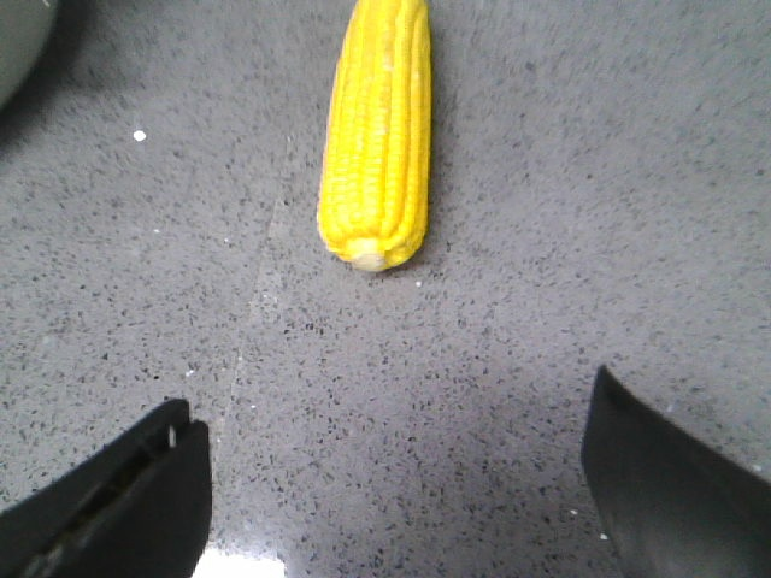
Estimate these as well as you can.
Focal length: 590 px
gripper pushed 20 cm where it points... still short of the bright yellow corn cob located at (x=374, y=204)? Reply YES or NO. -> NO
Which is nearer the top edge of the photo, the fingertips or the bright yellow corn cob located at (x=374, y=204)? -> the bright yellow corn cob located at (x=374, y=204)
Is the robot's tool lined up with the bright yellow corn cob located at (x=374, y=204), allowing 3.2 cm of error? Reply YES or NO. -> YES
